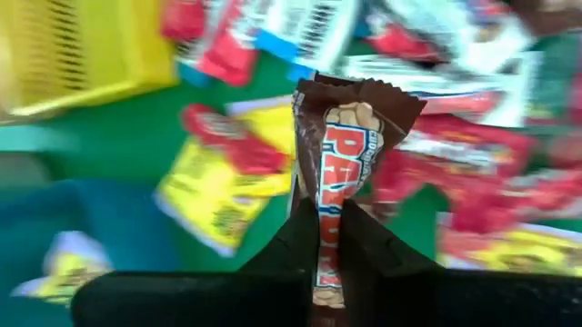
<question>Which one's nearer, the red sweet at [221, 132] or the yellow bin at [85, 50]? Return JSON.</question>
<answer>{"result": "red sweet"}</answer>
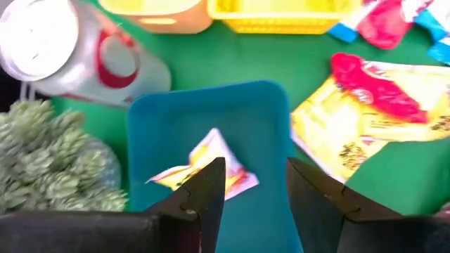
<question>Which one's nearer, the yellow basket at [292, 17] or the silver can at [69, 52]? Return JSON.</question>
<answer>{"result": "silver can"}</answer>
